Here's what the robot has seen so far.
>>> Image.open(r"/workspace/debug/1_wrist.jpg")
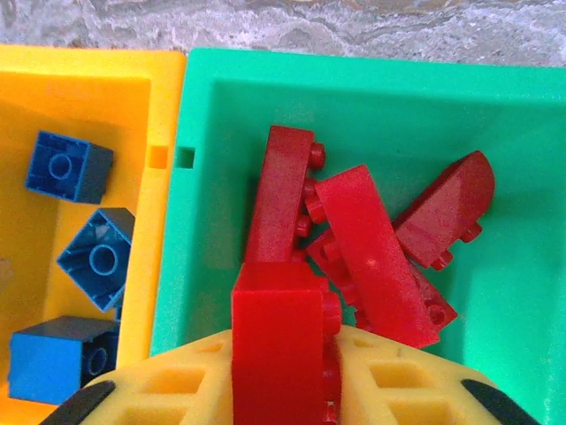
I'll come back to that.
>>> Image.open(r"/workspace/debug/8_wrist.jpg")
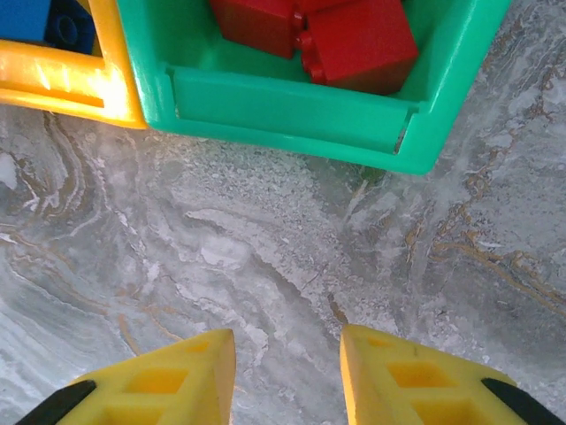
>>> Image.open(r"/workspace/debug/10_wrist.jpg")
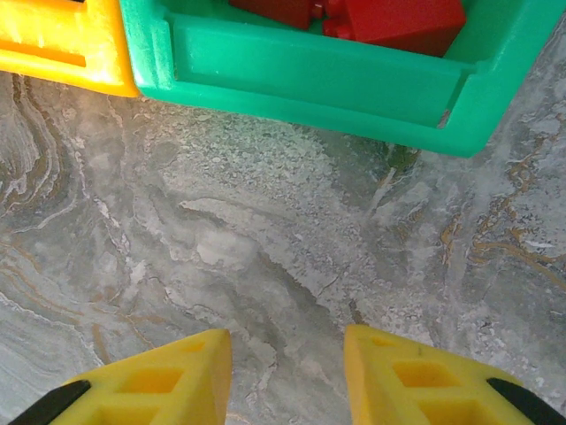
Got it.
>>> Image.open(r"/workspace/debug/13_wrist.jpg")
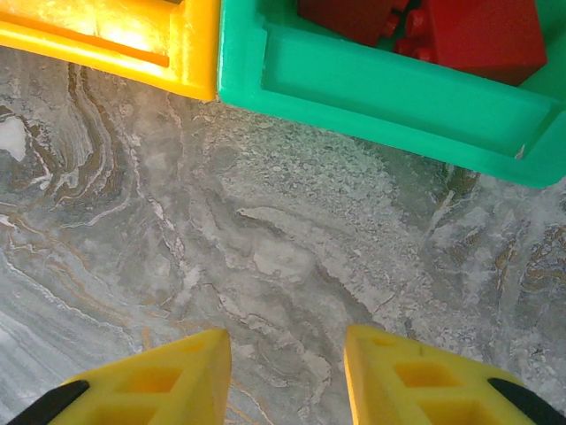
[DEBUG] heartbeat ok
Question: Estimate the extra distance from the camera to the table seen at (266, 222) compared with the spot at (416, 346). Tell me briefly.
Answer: It's 0.067 metres deeper.

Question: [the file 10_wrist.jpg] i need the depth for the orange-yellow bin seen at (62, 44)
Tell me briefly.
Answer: That's 0.118 metres.

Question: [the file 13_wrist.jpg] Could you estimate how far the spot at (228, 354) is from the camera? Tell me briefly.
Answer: Close to 0.092 metres.

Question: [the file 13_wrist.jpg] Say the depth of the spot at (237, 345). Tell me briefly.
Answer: Close to 0.135 metres.

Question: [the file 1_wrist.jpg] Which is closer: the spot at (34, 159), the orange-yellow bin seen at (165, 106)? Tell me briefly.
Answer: The orange-yellow bin seen at (165, 106) is the nearer one.

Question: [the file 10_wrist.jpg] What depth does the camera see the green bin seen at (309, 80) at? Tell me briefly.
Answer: Estimated at 0.110 metres.

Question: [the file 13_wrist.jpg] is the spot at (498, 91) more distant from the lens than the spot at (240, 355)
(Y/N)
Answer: N

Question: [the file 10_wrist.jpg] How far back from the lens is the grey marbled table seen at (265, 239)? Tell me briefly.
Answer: About 0.142 metres from the camera.

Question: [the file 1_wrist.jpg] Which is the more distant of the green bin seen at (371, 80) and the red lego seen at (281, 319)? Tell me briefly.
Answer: The green bin.

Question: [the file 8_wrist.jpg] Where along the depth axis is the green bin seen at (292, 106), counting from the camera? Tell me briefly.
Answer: About 0.131 metres from the camera.

